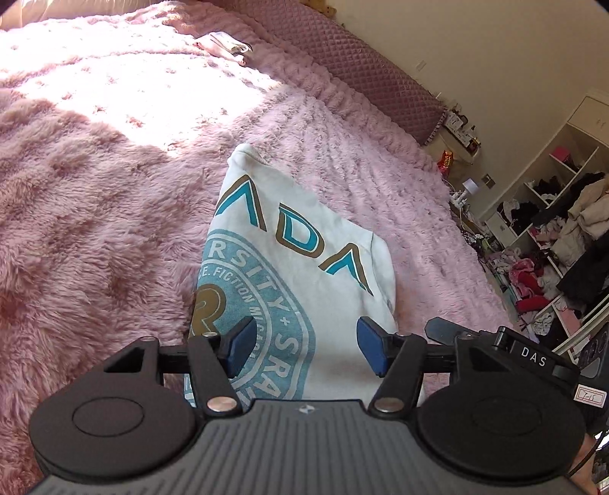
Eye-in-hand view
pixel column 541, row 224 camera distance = 1.92 m.
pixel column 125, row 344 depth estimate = 0.17 m.
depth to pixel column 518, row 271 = 1.94 m.
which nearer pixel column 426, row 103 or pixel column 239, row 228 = Pixel column 239, row 228.
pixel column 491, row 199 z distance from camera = 2.46 m.
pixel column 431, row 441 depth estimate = 0.04 m.
